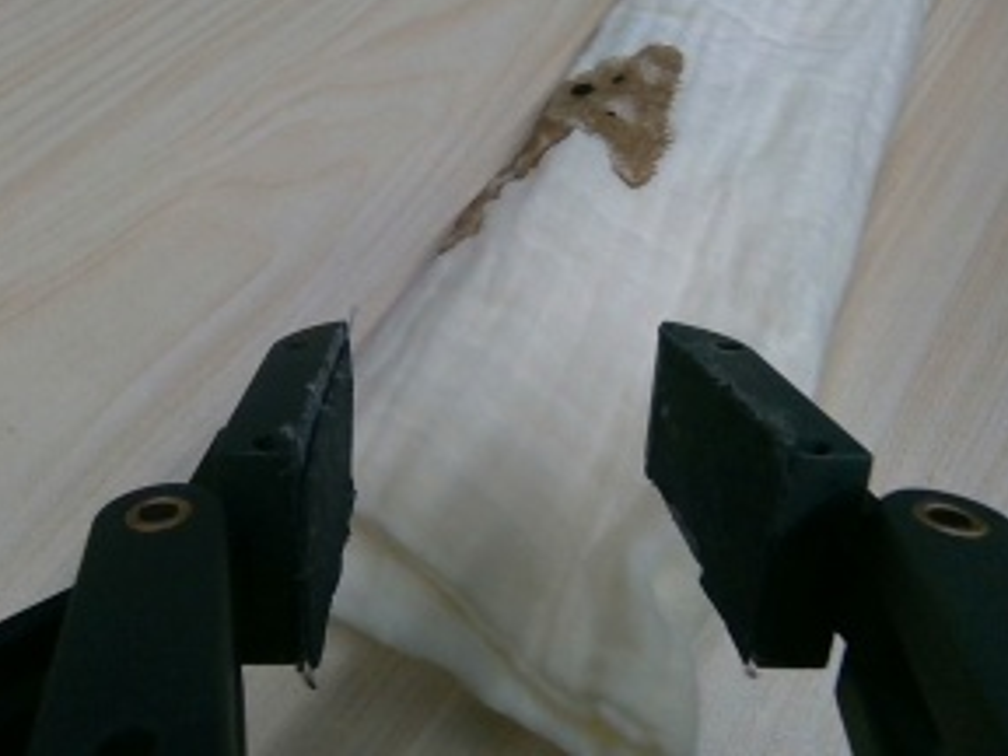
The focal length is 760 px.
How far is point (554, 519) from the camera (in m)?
0.143
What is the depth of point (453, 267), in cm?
16.8
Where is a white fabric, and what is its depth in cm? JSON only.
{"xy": [516, 558], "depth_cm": 13.9}
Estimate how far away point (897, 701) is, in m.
0.062
